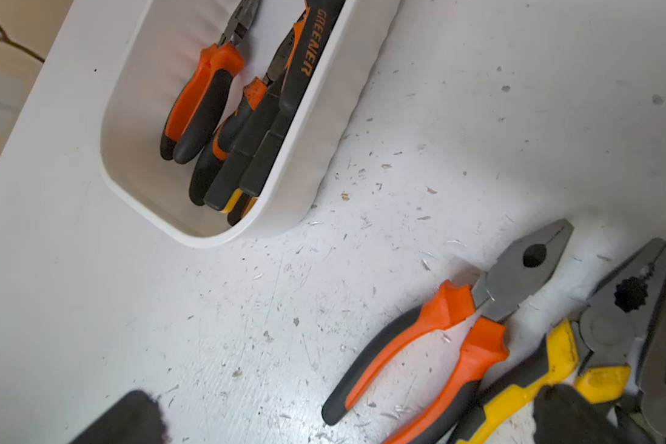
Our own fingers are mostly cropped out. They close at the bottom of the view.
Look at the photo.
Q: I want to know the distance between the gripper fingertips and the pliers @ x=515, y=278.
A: 13.2 cm, roughly.
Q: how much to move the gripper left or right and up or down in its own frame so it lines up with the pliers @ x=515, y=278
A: Move the gripper 8.3 cm to the right and 3.8 cm down.
